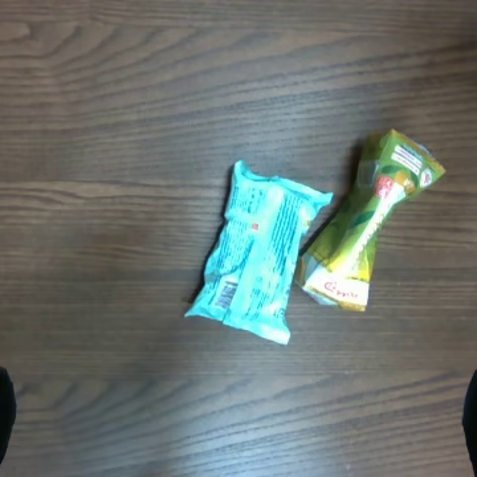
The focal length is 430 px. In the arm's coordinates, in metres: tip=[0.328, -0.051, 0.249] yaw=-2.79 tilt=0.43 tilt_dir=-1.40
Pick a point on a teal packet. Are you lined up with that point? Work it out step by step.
Teal packet: pixel (273, 207)
Where the gripper would land: (203, 272)
Error right in the picture ≈ 0.052 m
Error up in the picture ≈ 0.051 m
Picture right, in the arm's axes = (cos(yaw), sin(yaw)) = (cos(-2.79), sin(-2.79)) = (-0.939, -0.344)
Picture up, in the arm's axes = (-sin(yaw), cos(yaw)) = (0.344, -0.939)
Move = error right * picture right + error up * picture up = 0.052 * (-0.939, -0.344) + 0.051 * (0.344, -0.939) = (-0.031, -0.066) m
New position = tip + move = (0.328, -0.051) + (-0.031, -0.066) = (0.297, -0.117) m
Distance to move = sqrt((-0.031)^2 + (-0.066)^2) = 0.073 m
Lined up (within 0.02 m)? 0.073 >= 0.02, so no
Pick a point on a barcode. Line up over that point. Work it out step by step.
Barcode: pixel (225, 297)
Where the gripper would land: (203, 272)
Error right in the picture ≈ 0.017 m
Error up in the picture ≈ -0.018 m
Picture right, in the arm's axes = (cos(yaw), sin(yaw)) = (cos(-2.79), sin(-2.79)) = (-0.939, -0.344)
Picture up, in the arm's axes = (-sin(yaw), cos(yaw)) = (0.344, -0.939)
Move = error right * picture right + error up * picture up = 0.017 * (-0.939, -0.344) + (-0.018) * (0.344, -0.939) = (-0.022, 0.011) m
New position = tip + move = (0.328, -0.051) + (-0.022, 0.011) = (0.306, -0.040) m
Distance to move = sqrt((-0.022)^2 + 0.011^2) = 0.025 m
Already lined up (within 0.02 m)? 0.025 >= 0.02, so no
